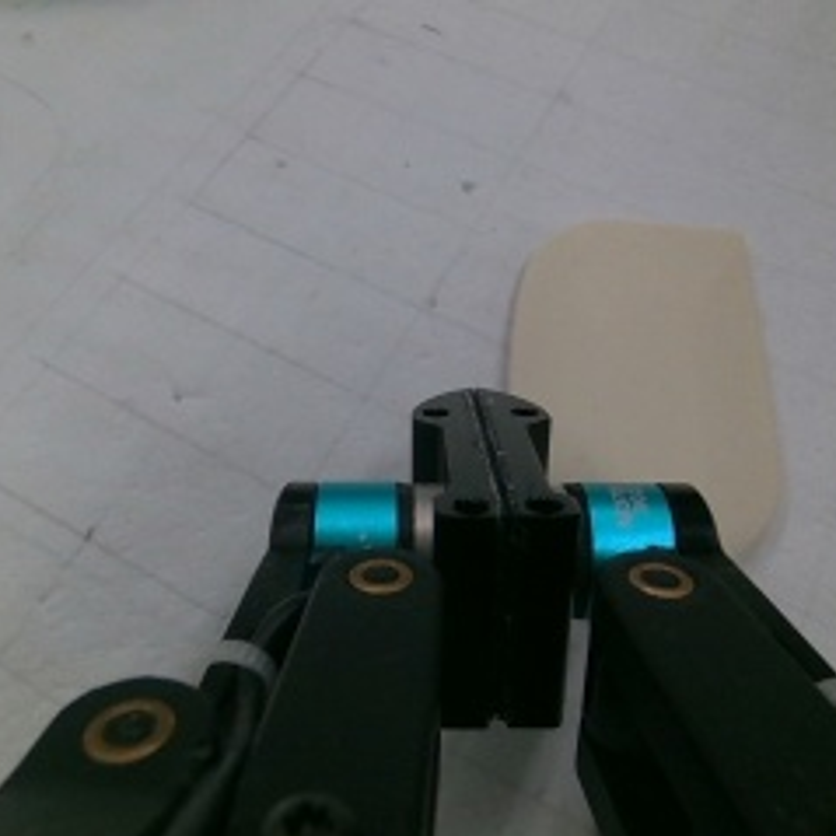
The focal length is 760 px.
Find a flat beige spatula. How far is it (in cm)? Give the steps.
Position in the image: (652, 376)
Opposite edges: (505, 388), (774, 388)
Span in pixels = 774 − 505 = 269 px
True span ≈ 4.5 cm
Distance = focal length × true span ÷ span in pixels = 760 × 4.5 ÷ 269 = 12.7 cm
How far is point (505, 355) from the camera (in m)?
0.126
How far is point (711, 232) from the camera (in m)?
0.139
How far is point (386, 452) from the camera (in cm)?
11.7
